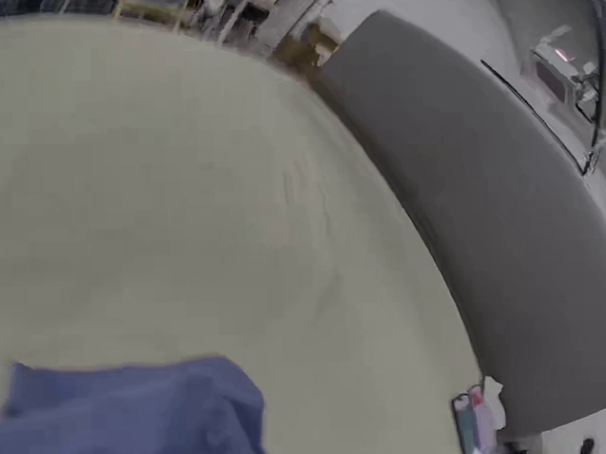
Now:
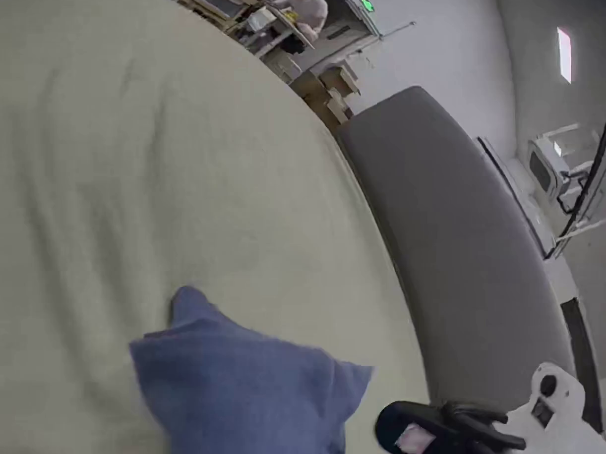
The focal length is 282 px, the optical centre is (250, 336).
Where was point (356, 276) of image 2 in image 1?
[334, 235]
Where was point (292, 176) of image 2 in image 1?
[222, 145]
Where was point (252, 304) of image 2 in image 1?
[122, 322]
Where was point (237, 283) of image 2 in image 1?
[101, 303]
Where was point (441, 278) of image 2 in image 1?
[464, 213]
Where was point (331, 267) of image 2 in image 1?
[282, 235]
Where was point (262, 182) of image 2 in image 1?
[164, 168]
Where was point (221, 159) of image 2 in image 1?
[100, 166]
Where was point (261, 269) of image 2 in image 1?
[142, 274]
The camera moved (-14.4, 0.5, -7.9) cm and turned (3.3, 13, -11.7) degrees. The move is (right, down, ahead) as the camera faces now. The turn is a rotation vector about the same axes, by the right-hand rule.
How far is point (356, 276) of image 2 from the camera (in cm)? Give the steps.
Same point in image 1: (334, 235)
Lens distortion: too large to triangulate
Depth ~ 51.5 cm
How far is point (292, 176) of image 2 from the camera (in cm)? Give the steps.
Same point in image 1: (222, 145)
Lens distortion: too large to triangulate
Depth ~ 45.0 cm
